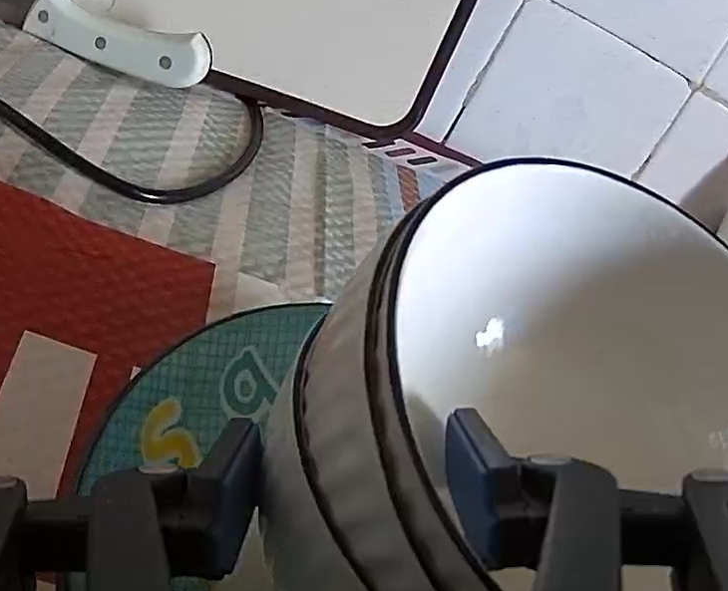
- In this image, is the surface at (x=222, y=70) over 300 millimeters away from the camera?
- Yes.
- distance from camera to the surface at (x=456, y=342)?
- 169 millimeters.
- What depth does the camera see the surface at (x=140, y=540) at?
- 80 millimeters.
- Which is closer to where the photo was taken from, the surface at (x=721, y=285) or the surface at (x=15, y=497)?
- The surface at (x=15, y=497).
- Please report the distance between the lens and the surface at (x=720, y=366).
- 171 millimeters.
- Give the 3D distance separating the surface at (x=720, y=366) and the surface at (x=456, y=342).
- 69 millimeters.
